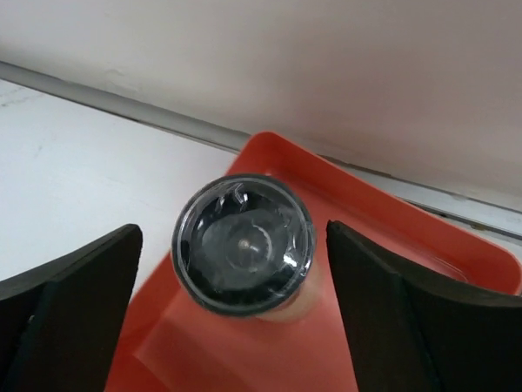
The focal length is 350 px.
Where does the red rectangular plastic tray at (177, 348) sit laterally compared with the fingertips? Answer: Left by 4.6 centimetres
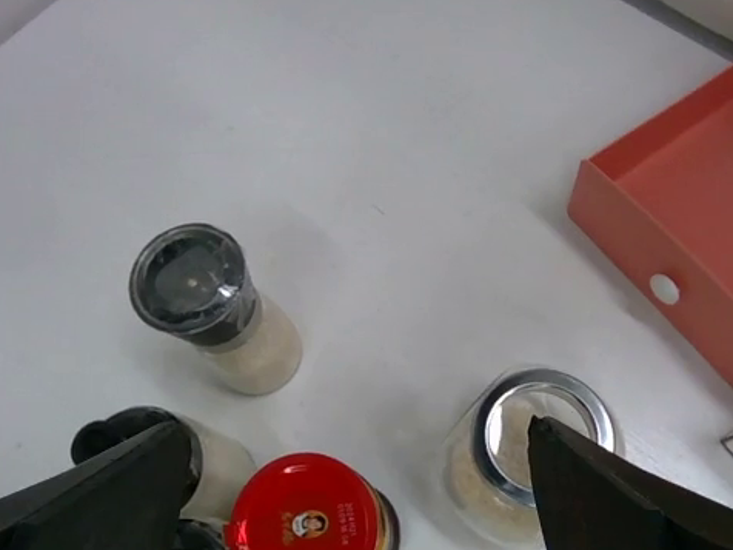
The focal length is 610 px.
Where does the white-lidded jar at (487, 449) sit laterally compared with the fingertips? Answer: Right by 5.8 centimetres
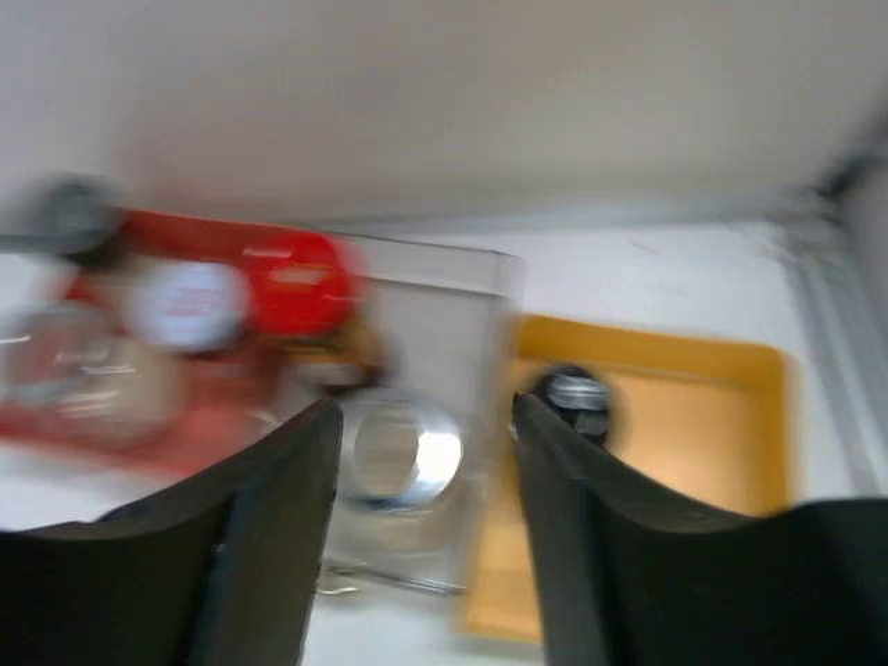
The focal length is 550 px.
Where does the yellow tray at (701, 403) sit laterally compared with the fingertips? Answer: Right by 18.7 centimetres
